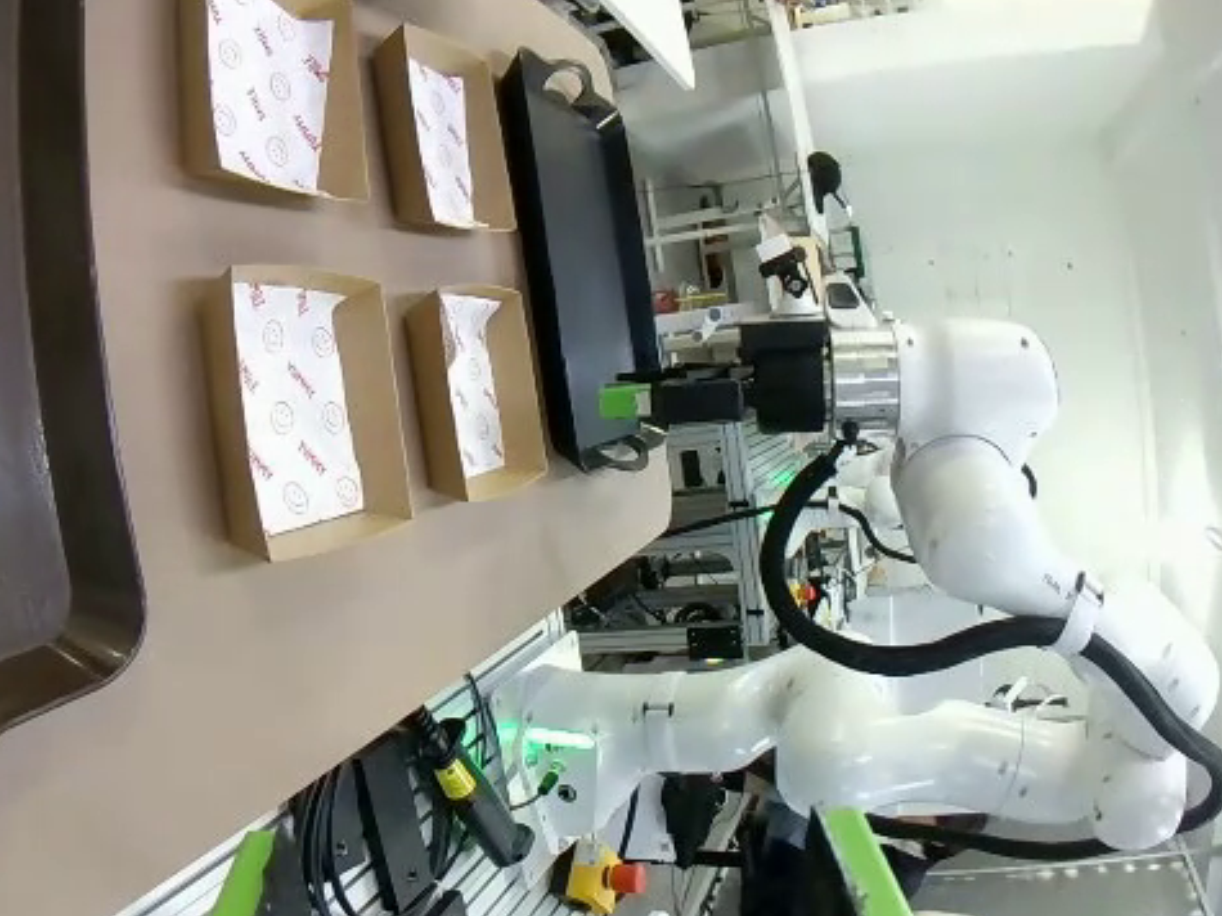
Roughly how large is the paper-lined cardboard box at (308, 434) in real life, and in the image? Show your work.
True size ≈ 15.7 cm
Edges: (288, 265), (323, 551)
Apparent size = √((323 - 288)² + (551 - 265)²) = 288 px
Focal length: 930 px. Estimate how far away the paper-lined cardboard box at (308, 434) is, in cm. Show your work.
Depth = focal length × true size / apparent size = 930 × 15.7 / 288 = 50.7 cm
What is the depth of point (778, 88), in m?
3.66
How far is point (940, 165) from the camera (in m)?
4.12
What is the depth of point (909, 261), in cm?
438.2
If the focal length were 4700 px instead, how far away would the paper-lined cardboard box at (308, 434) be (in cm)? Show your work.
Depth = focal length × true size / apparent size = 4700 × 15.7 / 288 = 256.2 cm
